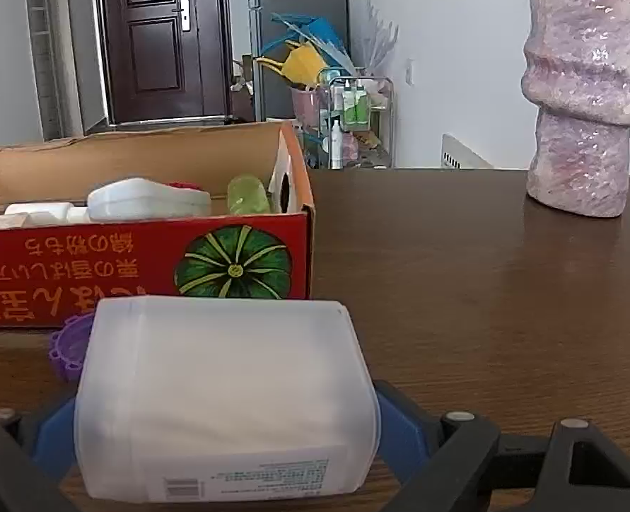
The distance from the camera to the spot at (x=160, y=143) is 17 inches.
The distance from the camera to the spot at (x=129, y=108) is 175 inches.
The distance from the camera to the spot at (x=541, y=305) is 12 inches.
The distance from the camera to the spot at (x=317, y=220) is 17 inches.
The distance from the camera to the spot at (x=521, y=25) is 37 inches.
